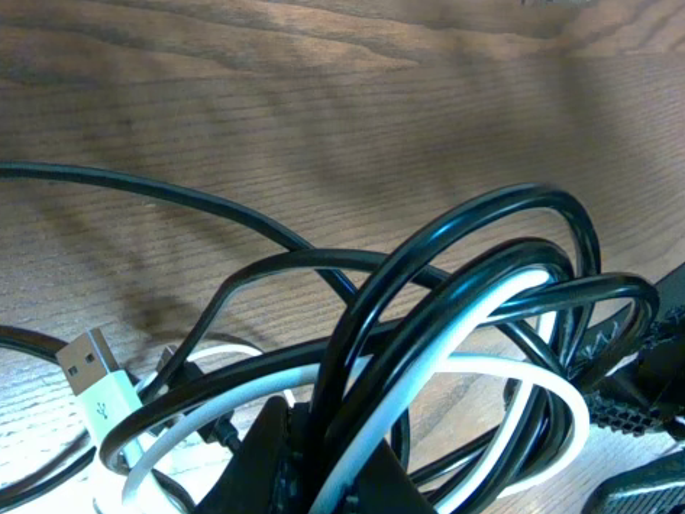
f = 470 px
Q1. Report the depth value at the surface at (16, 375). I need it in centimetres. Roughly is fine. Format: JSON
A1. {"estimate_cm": 17}

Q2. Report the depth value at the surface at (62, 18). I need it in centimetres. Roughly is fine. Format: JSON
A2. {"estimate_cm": 18}

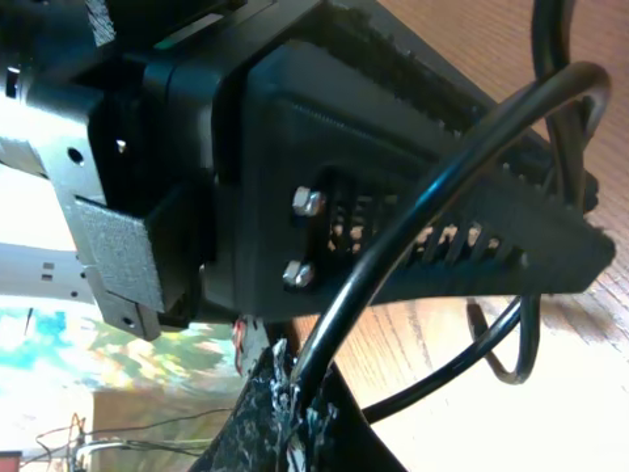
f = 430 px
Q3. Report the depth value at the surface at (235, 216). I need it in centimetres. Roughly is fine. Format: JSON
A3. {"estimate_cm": 9}

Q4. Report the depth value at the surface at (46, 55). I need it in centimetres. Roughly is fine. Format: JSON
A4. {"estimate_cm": 9}

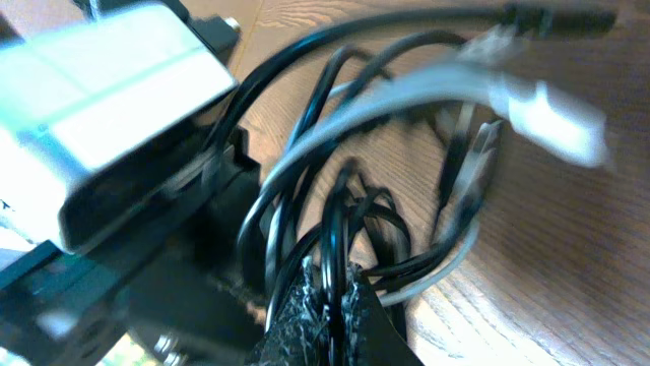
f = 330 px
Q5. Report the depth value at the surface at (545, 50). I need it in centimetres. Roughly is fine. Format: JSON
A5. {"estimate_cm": 18}

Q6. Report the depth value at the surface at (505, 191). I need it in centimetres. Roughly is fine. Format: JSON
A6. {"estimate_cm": 18}

